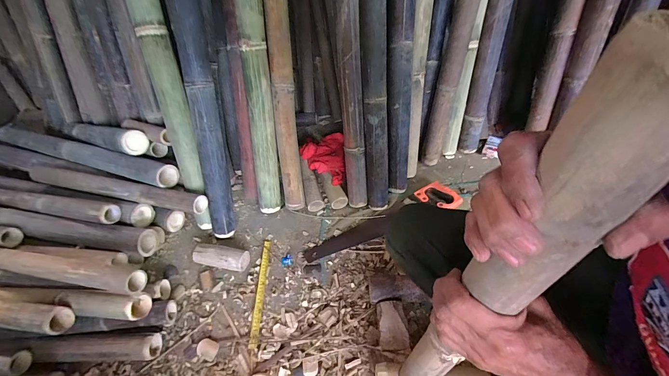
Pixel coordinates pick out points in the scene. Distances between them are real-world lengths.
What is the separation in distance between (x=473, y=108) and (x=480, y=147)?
0.517ft

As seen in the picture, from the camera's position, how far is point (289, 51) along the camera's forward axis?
0.809 m

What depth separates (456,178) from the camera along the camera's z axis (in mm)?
997

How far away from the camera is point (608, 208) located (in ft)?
0.532

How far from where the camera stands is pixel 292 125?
84.5cm

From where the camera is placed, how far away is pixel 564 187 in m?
0.168

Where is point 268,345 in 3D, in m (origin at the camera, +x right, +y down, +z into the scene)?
(-0.159, 0.378, 0.708)

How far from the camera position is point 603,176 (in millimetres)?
152

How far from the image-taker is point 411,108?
0.856 meters

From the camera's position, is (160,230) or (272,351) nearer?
(272,351)

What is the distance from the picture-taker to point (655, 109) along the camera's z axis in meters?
0.126

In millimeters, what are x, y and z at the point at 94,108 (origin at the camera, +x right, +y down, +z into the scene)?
(-908, -302, 1119)

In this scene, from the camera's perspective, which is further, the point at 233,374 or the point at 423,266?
the point at 233,374

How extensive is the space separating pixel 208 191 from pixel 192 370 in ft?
1.446

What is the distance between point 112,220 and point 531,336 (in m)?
1.003

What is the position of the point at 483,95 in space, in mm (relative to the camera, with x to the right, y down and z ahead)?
(471, -291, 932)

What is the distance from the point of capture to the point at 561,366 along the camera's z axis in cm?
26.1

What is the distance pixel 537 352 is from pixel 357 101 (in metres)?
0.672

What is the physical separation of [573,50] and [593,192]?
2.967 feet

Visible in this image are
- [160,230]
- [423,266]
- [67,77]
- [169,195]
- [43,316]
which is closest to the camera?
[423,266]

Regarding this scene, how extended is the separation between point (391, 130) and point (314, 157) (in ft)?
0.905

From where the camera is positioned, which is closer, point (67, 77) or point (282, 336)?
point (282, 336)

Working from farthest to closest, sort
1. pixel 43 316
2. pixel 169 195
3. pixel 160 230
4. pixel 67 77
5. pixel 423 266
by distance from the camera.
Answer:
pixel 67 77, pixel 160 230, pixel 169 195, pixel 43 316, pixel 423 266
